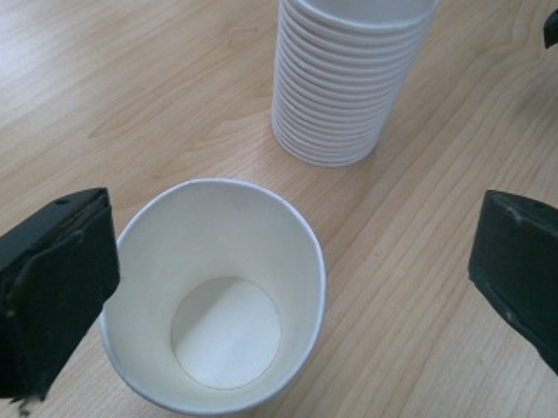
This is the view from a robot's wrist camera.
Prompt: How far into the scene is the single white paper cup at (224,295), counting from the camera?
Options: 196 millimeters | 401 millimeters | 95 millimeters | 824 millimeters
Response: 196 millimeters

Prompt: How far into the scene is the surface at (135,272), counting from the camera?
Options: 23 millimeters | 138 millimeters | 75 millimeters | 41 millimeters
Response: 138 millimeters

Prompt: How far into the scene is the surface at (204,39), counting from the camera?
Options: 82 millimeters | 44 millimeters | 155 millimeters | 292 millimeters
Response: 292 millimeters

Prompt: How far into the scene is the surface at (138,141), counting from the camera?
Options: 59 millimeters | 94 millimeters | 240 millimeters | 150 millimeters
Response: 240 millimeters

